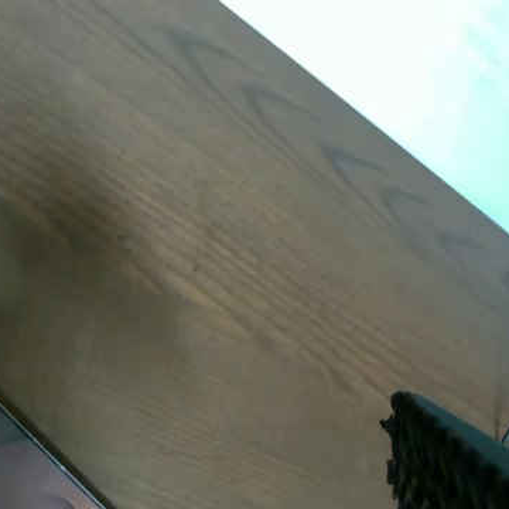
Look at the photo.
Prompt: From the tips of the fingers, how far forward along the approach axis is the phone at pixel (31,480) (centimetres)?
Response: 10.2

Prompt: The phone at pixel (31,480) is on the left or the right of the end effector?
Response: left

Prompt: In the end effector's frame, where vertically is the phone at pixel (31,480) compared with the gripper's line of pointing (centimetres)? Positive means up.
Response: -15.2

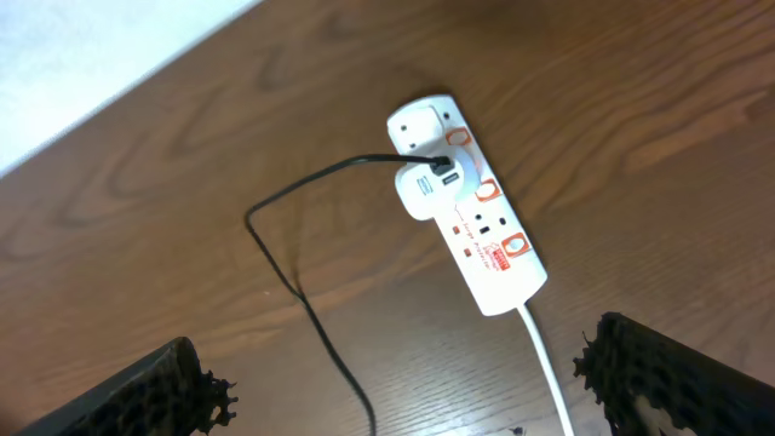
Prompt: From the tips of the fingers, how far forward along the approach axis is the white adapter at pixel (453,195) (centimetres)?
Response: 23.9

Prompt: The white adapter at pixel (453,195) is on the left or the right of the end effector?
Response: right

